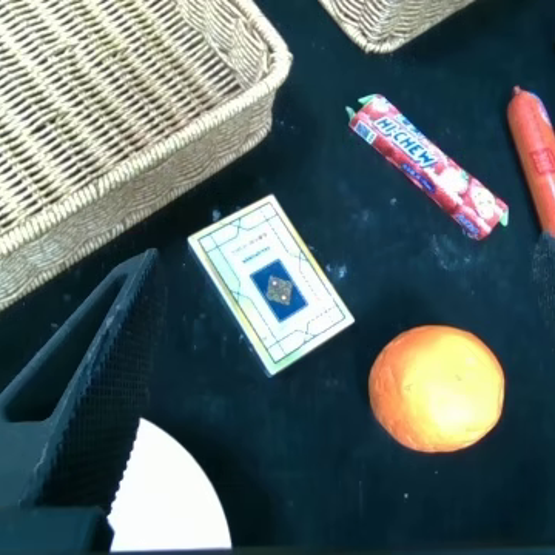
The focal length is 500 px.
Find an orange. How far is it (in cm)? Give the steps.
Pixel: (435, 378)
Edges: (370, 389), (503, 389)
Size in the image = 503 - 370 = 133 px
Real size ≈ 6.9 cm
Depth = focal length × real size / size in the image = 500 × 6.9 / 133 = 25.9 cm
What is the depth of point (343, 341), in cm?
31.3
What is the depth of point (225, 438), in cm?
28.5
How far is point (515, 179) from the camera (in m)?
0.376
